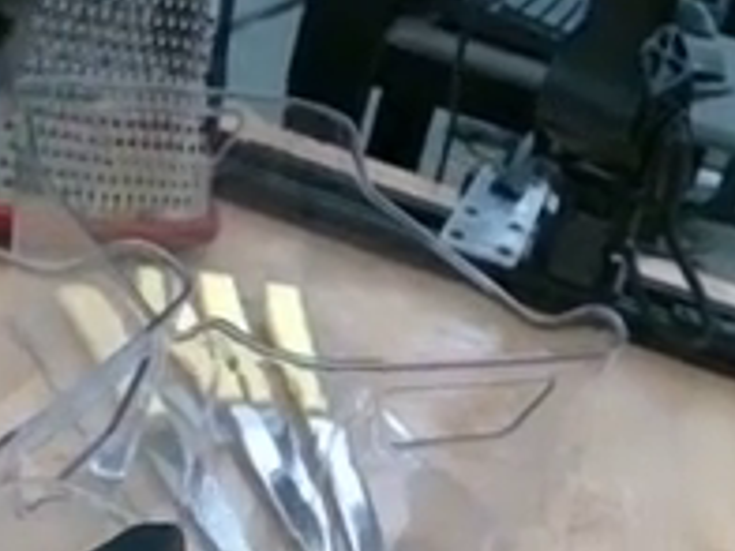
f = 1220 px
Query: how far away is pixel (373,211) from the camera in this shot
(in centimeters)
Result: About 74.3 centimeters.
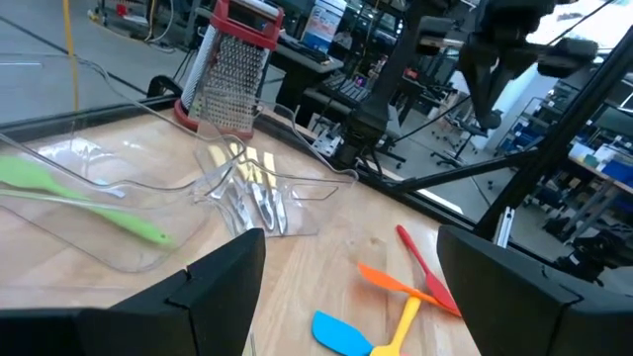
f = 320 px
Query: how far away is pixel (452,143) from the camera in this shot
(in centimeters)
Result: About 478.8 centimeters.
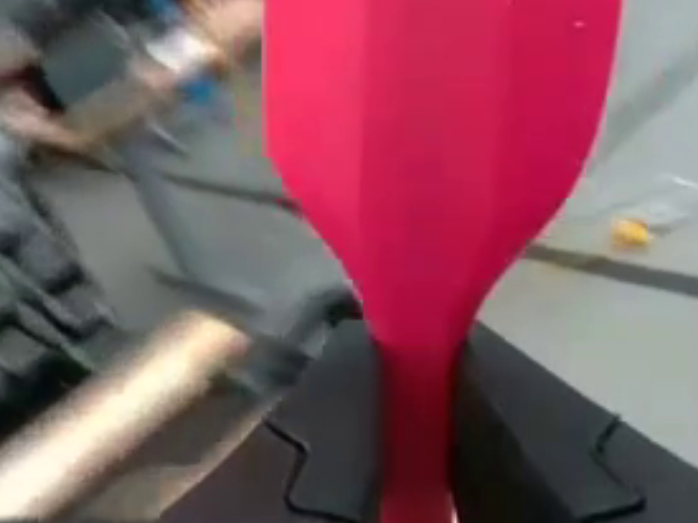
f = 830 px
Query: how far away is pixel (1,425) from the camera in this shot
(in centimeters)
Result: About 231.0 centimeters.
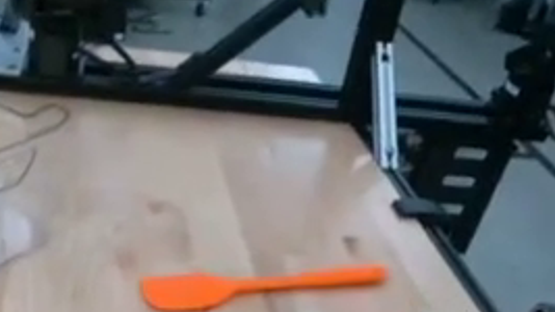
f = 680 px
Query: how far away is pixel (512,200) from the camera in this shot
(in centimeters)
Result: About 248.9 centimeters.
